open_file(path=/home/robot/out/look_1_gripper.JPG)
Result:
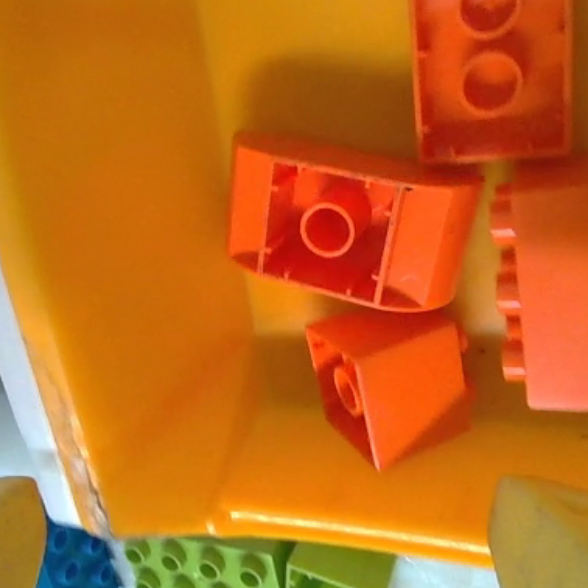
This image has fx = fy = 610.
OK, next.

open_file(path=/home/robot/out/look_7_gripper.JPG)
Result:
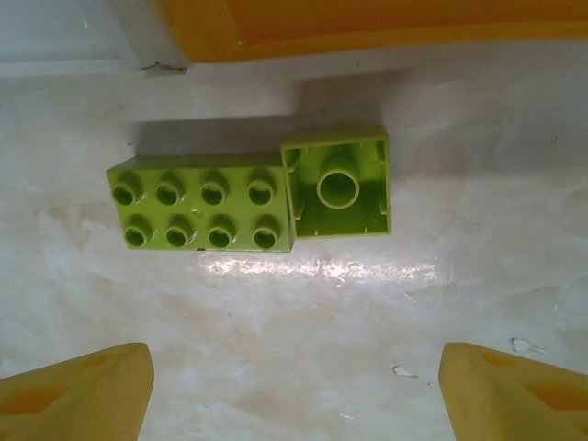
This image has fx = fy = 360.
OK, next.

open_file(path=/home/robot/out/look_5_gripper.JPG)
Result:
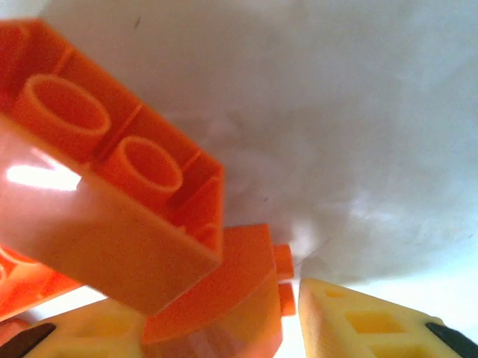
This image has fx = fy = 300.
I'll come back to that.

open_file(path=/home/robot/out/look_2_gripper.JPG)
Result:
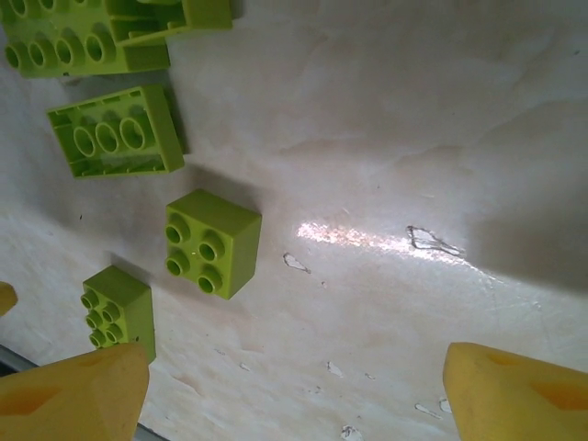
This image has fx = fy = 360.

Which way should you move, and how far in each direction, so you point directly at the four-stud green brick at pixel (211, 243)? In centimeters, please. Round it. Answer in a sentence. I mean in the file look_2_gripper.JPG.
For the TCP to aim directly at the four-stud green brick at pixel (211, 243), the required in-plane correction is 3 cm to the left and 1 cm up.
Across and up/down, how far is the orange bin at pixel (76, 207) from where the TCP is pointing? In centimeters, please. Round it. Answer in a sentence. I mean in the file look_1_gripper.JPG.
For a straight-on approach to the orange bin at pixel (76, 207), shift the end effector 4 cm to the left and 3 cm up.
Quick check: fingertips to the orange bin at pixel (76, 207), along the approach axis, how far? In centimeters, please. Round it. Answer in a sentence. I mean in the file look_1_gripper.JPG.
The forward offset of the orange bin at pixel (76, 207) from the gripper's fingertips along the gripper's axis is 5 cm.
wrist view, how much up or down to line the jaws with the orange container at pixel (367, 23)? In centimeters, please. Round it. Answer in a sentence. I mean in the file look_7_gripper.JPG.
To bring the jaws onto the orange container at pixel (367, 23) vertically in the wrist view, the gripper should travel 8 cm up.
